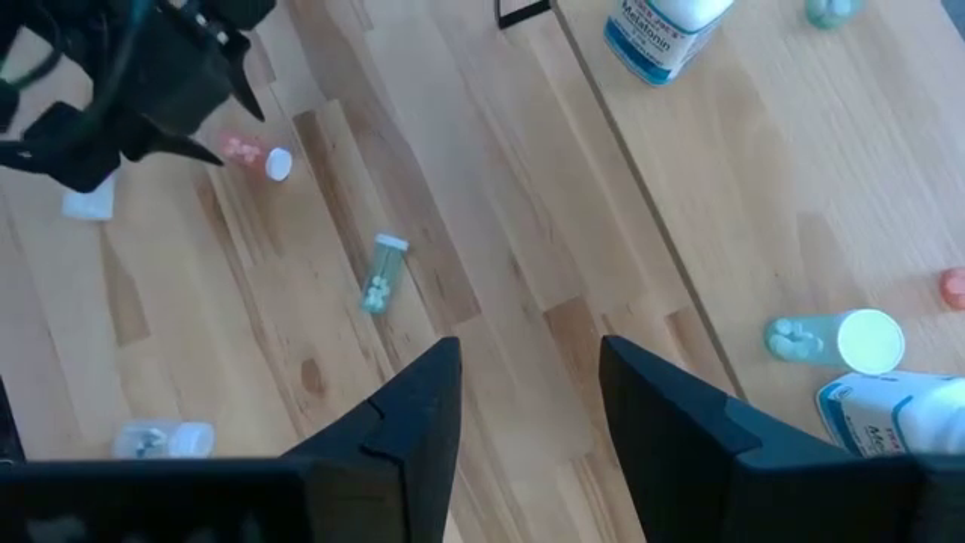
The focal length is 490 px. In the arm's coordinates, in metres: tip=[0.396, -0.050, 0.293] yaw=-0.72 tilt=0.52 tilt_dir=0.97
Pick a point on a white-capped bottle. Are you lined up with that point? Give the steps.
White-capped bottle: at (658, 30)
Going straight down, the gripper lands at: (530, 352)
Error right in the picture ~ 0.062 m
Error up in the picture ~ 0.153 m
Picture right, in the arm's axes = (cos(yaw), sin(yaw)) = (cos(-0.72), sin(-0.72)) = (0.752, -0.659)
Picture up, in the arm's axes = (-sin(yaw), cos(yaw)) = (0.659, 0.752)
Move = error right * picture right + error up * picture up = 0.062 * (0.752, -0.659) + 0.153 * (0.659, 0.752) = (0.147, 0.074) m
New position = tip + move = (0.396, -0.050) + (0.147, 0.074) = (0.543, 0.024) m
Length of the move = sqrt(0.147**2 + 0.074**2) = 0.165 m
Lined up (within 0.02 m)? 0.165 >= 0.02, so no
